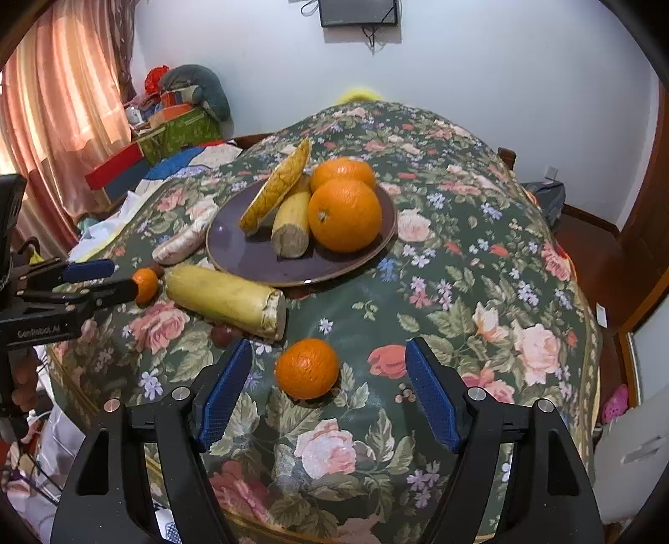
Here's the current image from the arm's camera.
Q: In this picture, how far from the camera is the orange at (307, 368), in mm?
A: about 130 mm
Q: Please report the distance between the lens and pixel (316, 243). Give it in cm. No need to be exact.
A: about 24 cm
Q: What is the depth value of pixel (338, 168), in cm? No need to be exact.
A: about 23 cm
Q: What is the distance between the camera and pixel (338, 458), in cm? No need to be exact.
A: about 12 cm
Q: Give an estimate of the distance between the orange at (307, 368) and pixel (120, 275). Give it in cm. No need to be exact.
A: about 25 cm
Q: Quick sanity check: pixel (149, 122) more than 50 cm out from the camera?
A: yes
